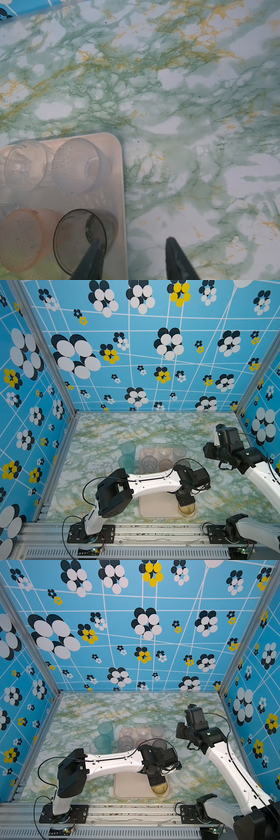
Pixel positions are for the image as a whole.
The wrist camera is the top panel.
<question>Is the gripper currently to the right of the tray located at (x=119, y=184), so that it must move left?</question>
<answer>Yes.</answer>
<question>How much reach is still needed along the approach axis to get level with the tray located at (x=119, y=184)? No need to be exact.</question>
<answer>The tray located at (x=119, y=184) is 18 cm ahead.</answer>
